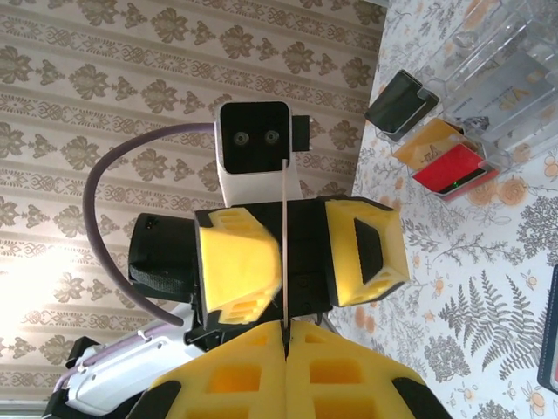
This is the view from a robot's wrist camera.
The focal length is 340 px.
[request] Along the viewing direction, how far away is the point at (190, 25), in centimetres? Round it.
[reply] ~69 cm
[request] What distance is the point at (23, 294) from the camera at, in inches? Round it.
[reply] ~28 in
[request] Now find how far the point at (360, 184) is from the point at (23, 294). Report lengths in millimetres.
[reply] ~735 mm
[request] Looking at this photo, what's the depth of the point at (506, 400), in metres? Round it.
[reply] ~0.32 m
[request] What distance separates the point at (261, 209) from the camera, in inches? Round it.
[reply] ~8 in
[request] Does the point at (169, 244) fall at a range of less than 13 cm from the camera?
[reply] no
